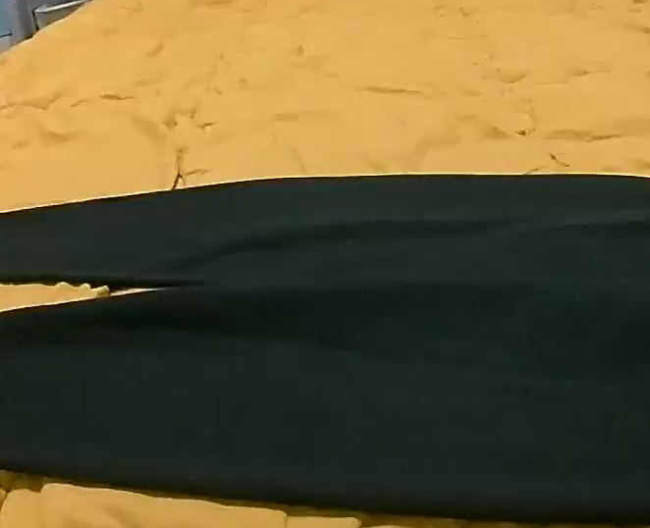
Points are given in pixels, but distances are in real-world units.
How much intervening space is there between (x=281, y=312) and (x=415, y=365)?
9.1cm

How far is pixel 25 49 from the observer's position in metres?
0.97

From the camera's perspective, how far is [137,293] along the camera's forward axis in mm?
445

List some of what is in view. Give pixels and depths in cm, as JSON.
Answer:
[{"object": "yellow quilt", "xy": [457, 31], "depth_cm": 95.9}, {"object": "black pants", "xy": [417, 365], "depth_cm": 36.8}]

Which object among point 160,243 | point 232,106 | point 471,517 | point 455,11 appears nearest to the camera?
point 471,517

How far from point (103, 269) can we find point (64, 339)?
103 millimetres

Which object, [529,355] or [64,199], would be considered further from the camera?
[64,199]

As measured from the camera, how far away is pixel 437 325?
39.8 centimetres

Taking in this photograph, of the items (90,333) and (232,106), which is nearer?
(90,333)

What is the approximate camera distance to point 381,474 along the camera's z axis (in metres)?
0.30

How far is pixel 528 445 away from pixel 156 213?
388mm

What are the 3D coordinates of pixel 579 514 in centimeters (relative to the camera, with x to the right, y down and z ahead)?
(10.1, 10.0, 26.8)

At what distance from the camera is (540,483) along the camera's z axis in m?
0.28

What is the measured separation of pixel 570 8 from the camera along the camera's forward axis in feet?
3.44

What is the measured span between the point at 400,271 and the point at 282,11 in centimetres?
79.5

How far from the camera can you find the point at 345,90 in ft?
2.59

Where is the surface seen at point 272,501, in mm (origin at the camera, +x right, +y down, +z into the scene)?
(-23, 96, 290)

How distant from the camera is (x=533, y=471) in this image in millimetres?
290
